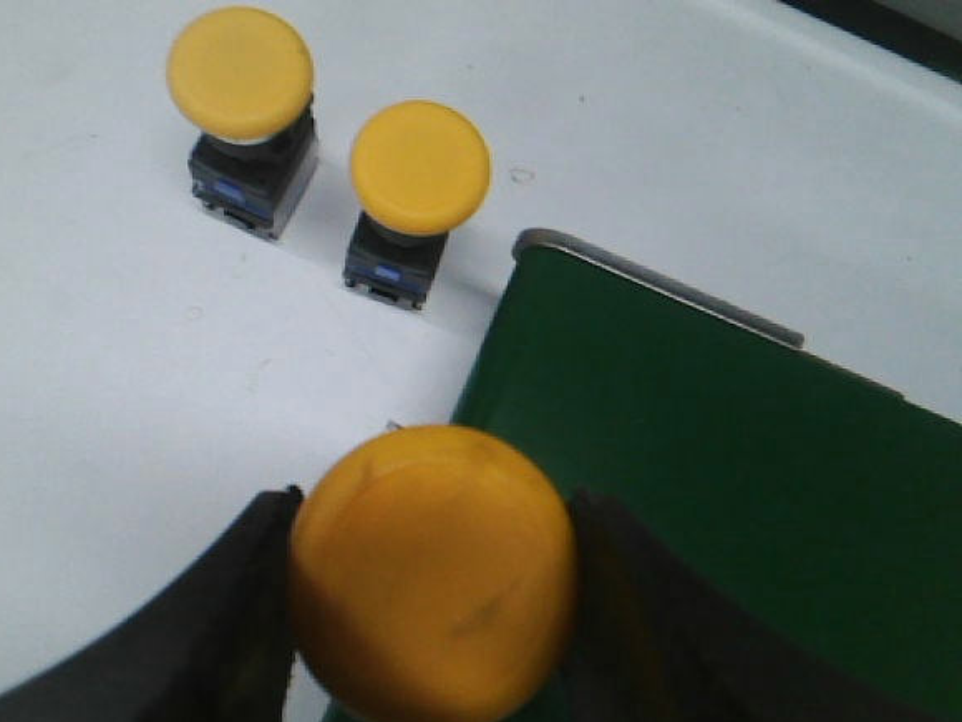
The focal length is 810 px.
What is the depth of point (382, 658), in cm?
10.2
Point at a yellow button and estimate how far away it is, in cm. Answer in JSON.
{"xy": [241, 65], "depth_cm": 21.7}
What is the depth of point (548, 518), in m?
0.108
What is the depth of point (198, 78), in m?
0.215
